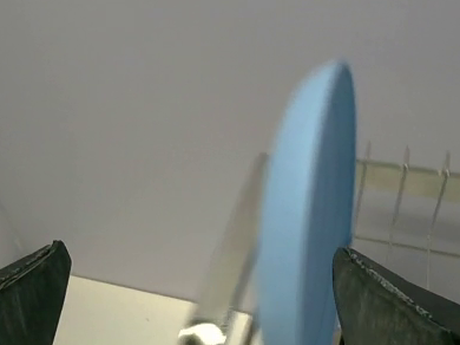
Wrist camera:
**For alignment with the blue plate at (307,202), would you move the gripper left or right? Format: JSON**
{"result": "right"}

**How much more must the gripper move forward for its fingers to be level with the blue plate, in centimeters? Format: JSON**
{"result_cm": 3.8}

